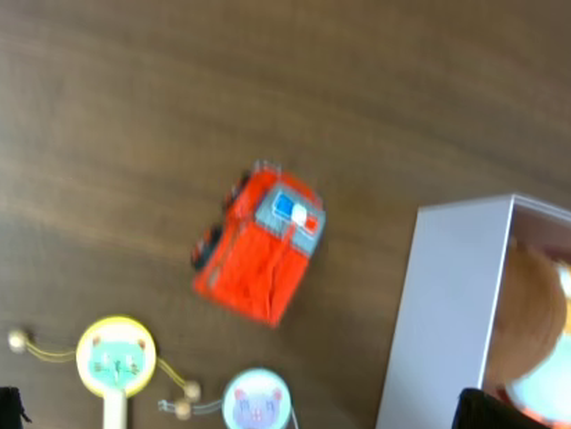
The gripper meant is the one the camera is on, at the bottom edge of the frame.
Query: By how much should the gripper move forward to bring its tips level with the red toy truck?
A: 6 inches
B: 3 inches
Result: A: 6 inches
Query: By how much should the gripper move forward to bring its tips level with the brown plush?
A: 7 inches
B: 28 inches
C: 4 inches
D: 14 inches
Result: A: 7 inches
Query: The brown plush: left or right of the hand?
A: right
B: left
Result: A: right
